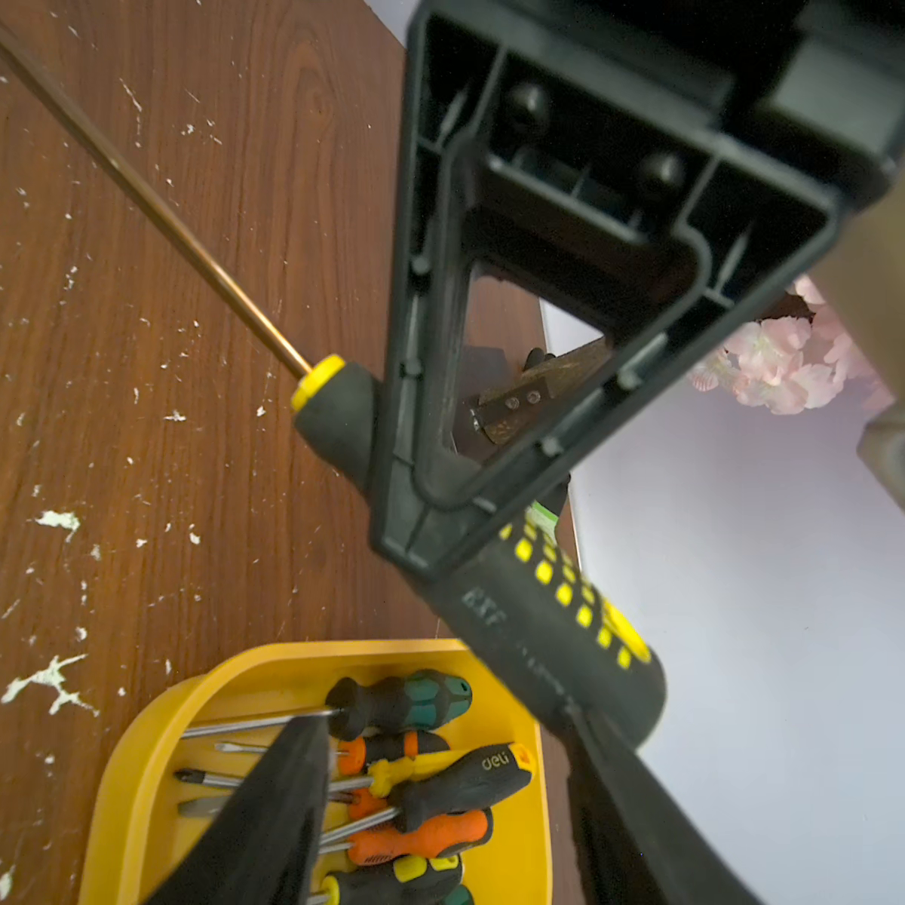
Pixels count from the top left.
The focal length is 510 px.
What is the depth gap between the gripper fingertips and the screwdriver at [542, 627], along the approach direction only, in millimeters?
~10mm
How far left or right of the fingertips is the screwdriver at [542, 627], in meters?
0.021m right
